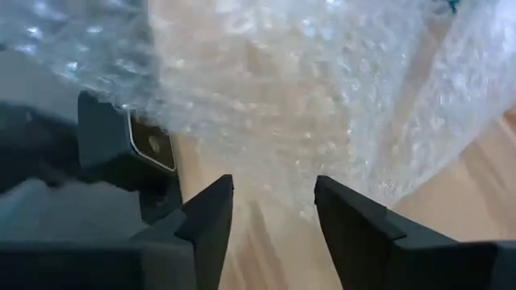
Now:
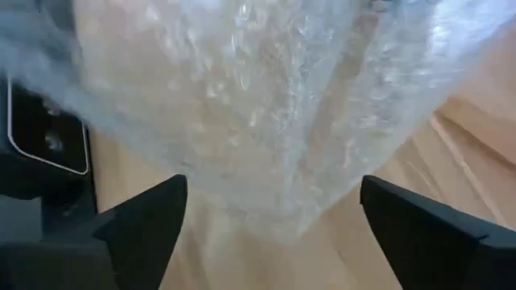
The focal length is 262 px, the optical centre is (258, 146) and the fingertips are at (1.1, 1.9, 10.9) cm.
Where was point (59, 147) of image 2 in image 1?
[157, 149]
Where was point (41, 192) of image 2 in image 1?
[143, 185]
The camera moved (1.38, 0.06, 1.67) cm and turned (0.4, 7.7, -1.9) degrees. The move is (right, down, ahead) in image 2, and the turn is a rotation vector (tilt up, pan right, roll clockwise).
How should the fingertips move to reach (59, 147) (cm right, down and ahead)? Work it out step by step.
Same point in image 1: (157, 149)
Lens distortion: small
With the camera's turn undone = (157, 149) rotated by (-0.4, -7.7, 1.9) degrees = (114, 147)
Shift in x = 114 - 59 = 55 px
Pixels from centre = 114 - 258 = -144 px
Depth = (focal length · move right - pixels from centre · move ahead) / shift = (262 · 1.38 - (-144) · 1.67) / 55 = (361.56 - (-240.48)) / 55 = 602.04 / 55 = 10.9 cm
Right of the camera = (x - centre x) · depth / focal length = (59 - 258) · 10.9 / 262 = -8.3 cm
Down from the camera = (y - centre y) · depth / focal length = (147 - 146) · 10.9 / 262 = 0.0 cm
Offset = (right, down, depth) - fingertips = (-8.3, 0.0, 10.9) - (1.1, 1.9, 10.9) = (-9.4, -1.9, 0.0) cm
Would closing now pinch that exact spot? no
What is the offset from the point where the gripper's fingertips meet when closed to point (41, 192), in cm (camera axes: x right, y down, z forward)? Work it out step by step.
Same point in image 1: (143, 185)
Lens distortion: small
With the camera's turn undone = (143, 185) rotated by (-0.4, -7.7, 1.9) degrees = (97, 185)
Shift in x = 97 - 41 = 56 px
Pixels from centre = 97 - 258 = -161 px
Depth = (focal length · move right - pixels from centre · move ahead) / shift = (262 · 1.38 - (-161) · 1.67) / 56 = (361.56 - (-268.87)) / 56 = 630.43 / 56 = 11.3 cm
Right of the camera = (x - centre x) · depth / focal length = (41 - 258) · 11.3 / 262 = -9.4 cm
Down from the camera = (y - centre y) · depth / focal length = (192 - 146) · 11.3 / 262 = 2.0 cm
Offset = (right, down, depth) - fingertips = (-9.4, 2.0, 11.3) - (1.1, 1.9, 10.9) = (-10.5, 0.1, 0.4) cm
Would closing now pinch that exact spot? no
